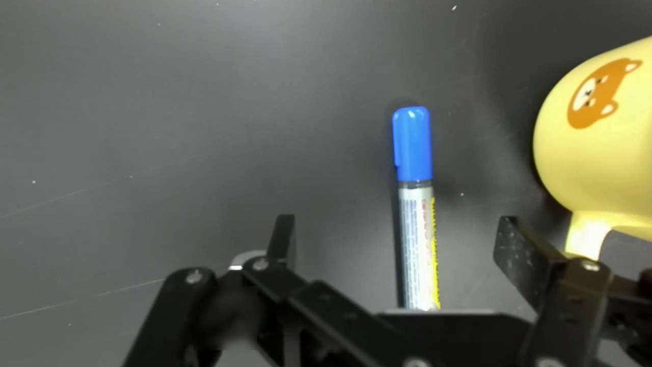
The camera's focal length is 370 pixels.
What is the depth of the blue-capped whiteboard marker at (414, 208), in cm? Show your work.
Actual size: about 1.7 cm
Opposite edges: (399, 209), (434, 207)
Size in the image = sqrt((434 - 399)^2 + (209 - 207)^2) = 35 px
Distance = focal length * actual size / size in the image = 370 * 1.7 / 35 = 18.0 cm
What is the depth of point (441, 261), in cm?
20.5
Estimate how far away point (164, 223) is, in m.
0.202
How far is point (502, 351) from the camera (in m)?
0.083
